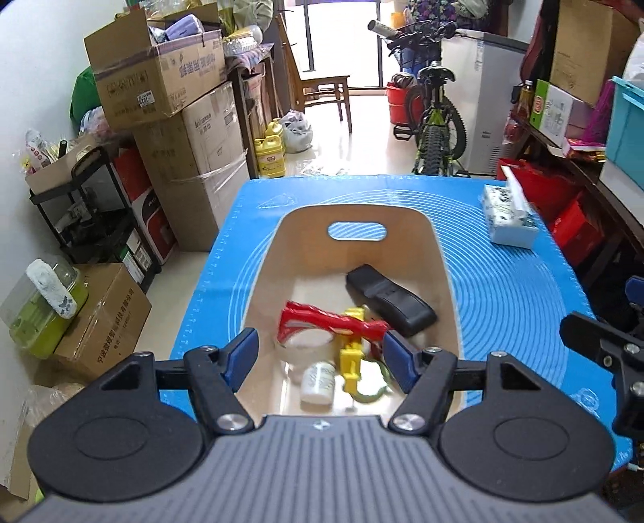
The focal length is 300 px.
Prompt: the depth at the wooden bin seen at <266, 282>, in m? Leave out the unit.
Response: 0.346

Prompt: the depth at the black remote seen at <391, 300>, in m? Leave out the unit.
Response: 0.352

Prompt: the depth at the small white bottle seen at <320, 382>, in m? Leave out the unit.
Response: 0.311

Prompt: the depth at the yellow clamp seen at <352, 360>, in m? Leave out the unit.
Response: 0.308

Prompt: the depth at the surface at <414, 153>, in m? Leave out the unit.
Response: 1.815

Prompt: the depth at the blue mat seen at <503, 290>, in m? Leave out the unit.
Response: 0.422

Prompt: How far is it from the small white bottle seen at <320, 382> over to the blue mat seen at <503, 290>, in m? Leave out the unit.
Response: 0.327

